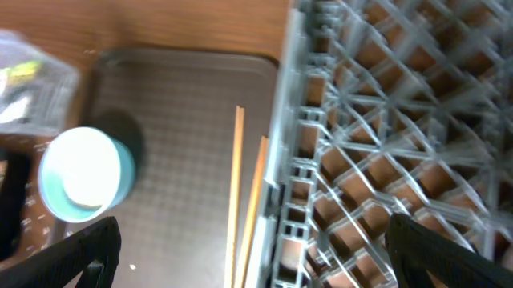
<question>What's the approach distance from the fingertips to the light-blue cup seen at [86, 178] in cm? Answer in a sentence.</question>
<answer>I'd say 23.1cm.</answer>
<question>For the next grasp on the light-blue cup seen at [86, 178], shift left or shift right? Tell me briefly.</question>
<answer>My answer: left.</answer>
